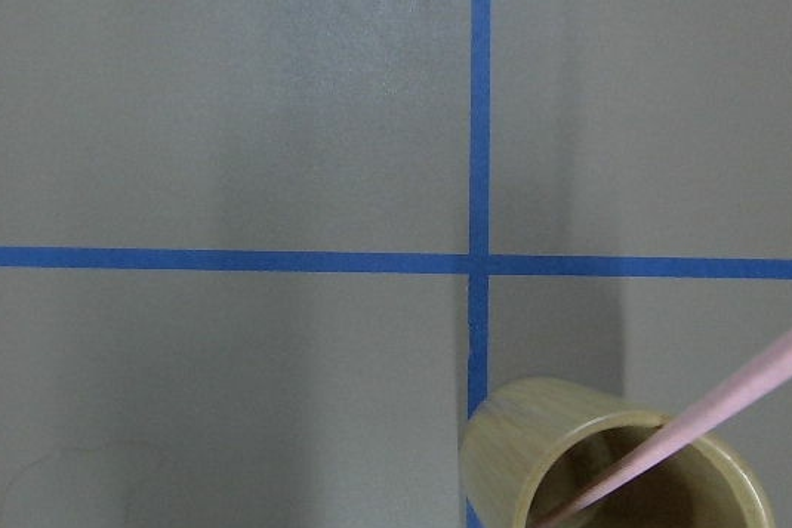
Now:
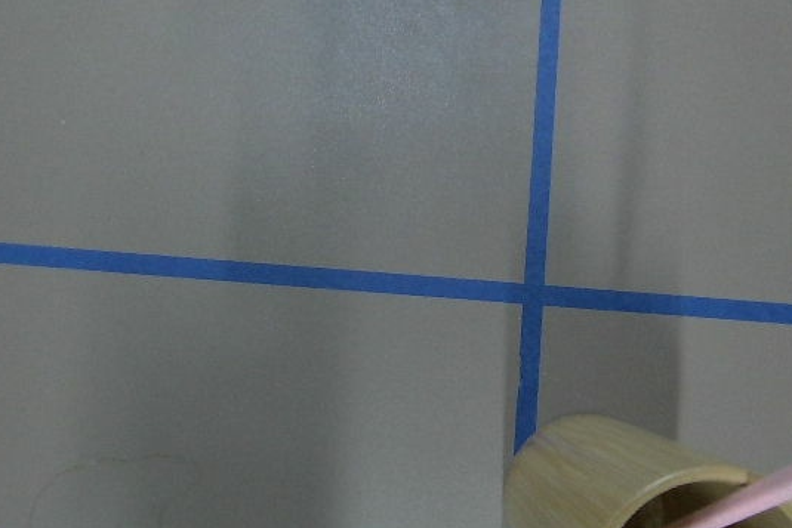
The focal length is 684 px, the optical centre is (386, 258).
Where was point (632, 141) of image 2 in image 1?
[567, 110]
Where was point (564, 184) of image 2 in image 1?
[503, 155]
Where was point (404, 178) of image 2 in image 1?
[347, 158]
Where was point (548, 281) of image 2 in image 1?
[492, 251]
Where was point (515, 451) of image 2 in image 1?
[469, 416]
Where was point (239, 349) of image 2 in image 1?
[195, 335]
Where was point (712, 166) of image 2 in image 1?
[645, 130]
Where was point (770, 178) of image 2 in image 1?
[701, 138]
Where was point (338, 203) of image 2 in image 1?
[284, 187]
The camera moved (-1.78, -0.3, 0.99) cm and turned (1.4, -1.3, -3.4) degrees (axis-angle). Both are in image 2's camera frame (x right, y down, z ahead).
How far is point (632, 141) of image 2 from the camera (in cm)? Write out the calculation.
Same point in image 1: (567, 110)
Lens distortion: small
With the camera's turn undone = (567, 110) rotated by (-1.4, 1.3, 3.4) degrees = (591, 138)
Parallax in x = 591 - 632 = -41 px
Pixels from centre = 591 - 386 = 205 px
Depth = (focal length * move right - pixels from centre * move ahead) / parallax = (684 * (-1.78) - 205 * 0.99) / (-41) = (-1217.52 - 202.95) / (-41) = -1420.47 / (-41) = 34.6 cm
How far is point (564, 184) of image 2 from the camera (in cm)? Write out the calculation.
Same point in image 1: (503, 155)
Lens distortion: small
With the camera's turn undone = (503, 155) rotated by (-1.4, 1.3, 3.4) degrees = (524, 179)
Parallax in x = 524 - 564 = -40 px
Pixels from centre = 524 - 386 = 138 px
Depth = (focal length * move right - pixels from centre * move ahead) / parallax = (684 * (-1.78) - 138 * 0.99) / (-40) = (-1217.52 - 136.62) / (-40) = -1354.14 / (-40) = 33.9 cm
